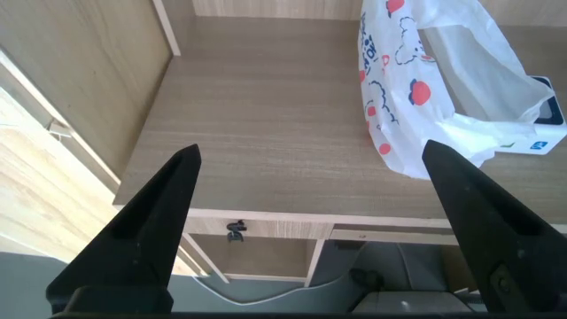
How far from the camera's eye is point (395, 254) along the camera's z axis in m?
1.040

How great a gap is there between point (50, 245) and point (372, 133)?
2.902 ft

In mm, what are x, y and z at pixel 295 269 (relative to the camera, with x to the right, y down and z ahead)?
(53, 331, 915)

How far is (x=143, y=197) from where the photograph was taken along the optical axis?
0.092m

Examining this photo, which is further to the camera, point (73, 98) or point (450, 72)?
point (450, 72)

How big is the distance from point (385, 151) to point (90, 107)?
394 millimetres

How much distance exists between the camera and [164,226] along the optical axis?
0.094 metres

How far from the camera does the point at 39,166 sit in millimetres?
409

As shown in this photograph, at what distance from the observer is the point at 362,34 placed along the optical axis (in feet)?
1.424

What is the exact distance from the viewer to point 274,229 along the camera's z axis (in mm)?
482

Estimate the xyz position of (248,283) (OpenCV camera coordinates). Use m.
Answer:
(-0.101, 0.403, 0.990)

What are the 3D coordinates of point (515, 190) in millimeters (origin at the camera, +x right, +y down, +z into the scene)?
(342, 39, 417)

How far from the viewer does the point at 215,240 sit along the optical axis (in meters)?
0.801

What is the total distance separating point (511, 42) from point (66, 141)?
82.7 centimetres

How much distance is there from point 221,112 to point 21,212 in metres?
0.459

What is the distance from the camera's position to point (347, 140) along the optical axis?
462 millimetres

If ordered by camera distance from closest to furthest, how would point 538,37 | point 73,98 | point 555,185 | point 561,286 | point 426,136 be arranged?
point 561,286, point 426,136, point 73,98, point 555,185, point 538,37

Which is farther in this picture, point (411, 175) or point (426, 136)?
point (411, 175)

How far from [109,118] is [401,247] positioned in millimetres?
1009

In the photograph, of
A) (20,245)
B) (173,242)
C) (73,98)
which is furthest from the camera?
(20,245)

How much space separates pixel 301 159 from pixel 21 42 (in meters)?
0.341

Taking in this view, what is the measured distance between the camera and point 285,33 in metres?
0.622

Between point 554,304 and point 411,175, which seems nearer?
point 554,304
